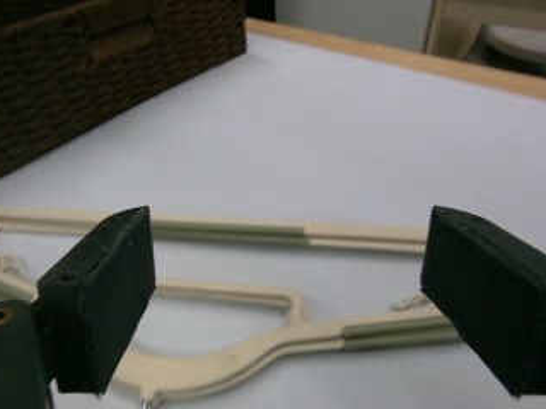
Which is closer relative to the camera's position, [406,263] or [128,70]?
[406,263]

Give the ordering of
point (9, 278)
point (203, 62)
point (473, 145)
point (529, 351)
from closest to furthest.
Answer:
point (529, 351), point (9, 278), point (473, 145), point (203, 62)

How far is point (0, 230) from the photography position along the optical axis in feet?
1.001

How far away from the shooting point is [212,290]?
0.817 feet

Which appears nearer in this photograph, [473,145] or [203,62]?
[473,145]

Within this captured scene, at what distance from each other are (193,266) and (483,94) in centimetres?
35.9

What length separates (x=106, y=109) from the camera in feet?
1.351

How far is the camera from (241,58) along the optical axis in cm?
52.8

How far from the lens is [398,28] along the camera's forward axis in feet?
4.756

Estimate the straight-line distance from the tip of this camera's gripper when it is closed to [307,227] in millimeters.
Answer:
174

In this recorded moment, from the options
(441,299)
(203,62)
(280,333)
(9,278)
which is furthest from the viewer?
(203,62)

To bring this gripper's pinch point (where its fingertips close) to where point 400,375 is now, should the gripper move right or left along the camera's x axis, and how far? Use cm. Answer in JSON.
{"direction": "right", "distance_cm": 6.6}

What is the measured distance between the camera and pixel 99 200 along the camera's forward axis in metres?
0.326

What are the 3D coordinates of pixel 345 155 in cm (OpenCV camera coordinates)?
(6.7, -4.5, 35.0)

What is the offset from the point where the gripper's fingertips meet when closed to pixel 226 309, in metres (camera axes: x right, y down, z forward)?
(-0.034, 0.062, 0.129)

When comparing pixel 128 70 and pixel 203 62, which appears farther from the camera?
pixel 203 62

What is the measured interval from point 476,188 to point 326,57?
0.954 ft

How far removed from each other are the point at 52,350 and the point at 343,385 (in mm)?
175

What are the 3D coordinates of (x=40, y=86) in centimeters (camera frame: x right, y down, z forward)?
(-22.7, -11.6, 34.9)

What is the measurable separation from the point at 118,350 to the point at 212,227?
0.210 metres

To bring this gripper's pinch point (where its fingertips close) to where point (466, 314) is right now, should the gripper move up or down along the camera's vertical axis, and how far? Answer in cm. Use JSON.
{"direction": "down", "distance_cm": 1.9}

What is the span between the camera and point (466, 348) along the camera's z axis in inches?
8.47

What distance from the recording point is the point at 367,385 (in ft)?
0.666

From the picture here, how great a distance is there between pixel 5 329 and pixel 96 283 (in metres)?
0.016

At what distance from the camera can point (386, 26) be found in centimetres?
147.5

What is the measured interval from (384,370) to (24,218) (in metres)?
0.303

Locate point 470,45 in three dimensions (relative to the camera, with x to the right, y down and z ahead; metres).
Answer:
(0.894, -0.726, 1.719)
